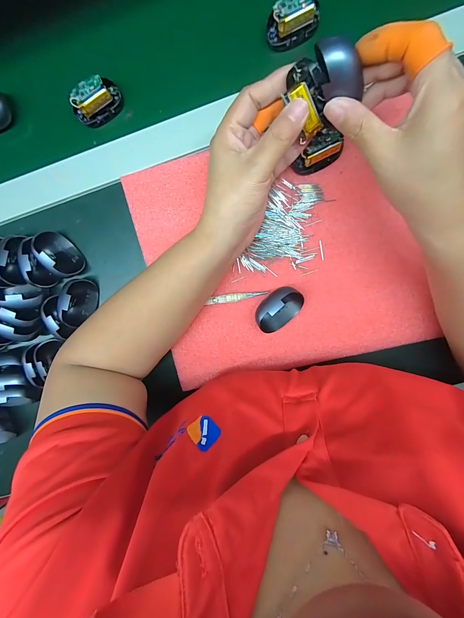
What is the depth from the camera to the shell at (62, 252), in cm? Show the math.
Opposite edges: (37, 234), (78, 274)
Actual size across the view ~ 6.8 cm
Apparent size = sqrt((78 - 37)**2 + (274 - 234)**2) = 57 px
Focal length ~ 280 px
Distance = focal length * actual size / apparent size = 280 * 6.8 / 57 = 33.4 cm
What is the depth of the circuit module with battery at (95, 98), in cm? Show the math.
Opposite edges: (76, 116), (117, 86)
Actual size across the view ~ 5.5 cm
Apparent size = sqrt((117 - 76)**2 + (116 - 86)**2) = 51 px
Distance = focal length * actual size / apparent size = 280 * 5.5 / 51 = 30.2 cm
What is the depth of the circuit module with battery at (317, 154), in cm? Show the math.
Opposite edges: (338, 131), (300, 175)
Actual size across the view ~ 5.8 cm
Apparent size = sqrt((338 - 300)**2 + (175 - 131)**2) = 58 px
Distance = focal length * actual size / apparent size = 280 * 5.8 / 58 = 28.0 cm
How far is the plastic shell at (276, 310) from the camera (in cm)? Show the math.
Opposite edges: (259, 328), (297, 290)
Actual size across the view ~ 6.0 cm
Apparent size = sqrt((297 - 259)**2 + (328 - 290)**2) = 54 px
Distance = focal length * actual size / apparent size = 280 * 6.0 / 54 = 31.1 cm
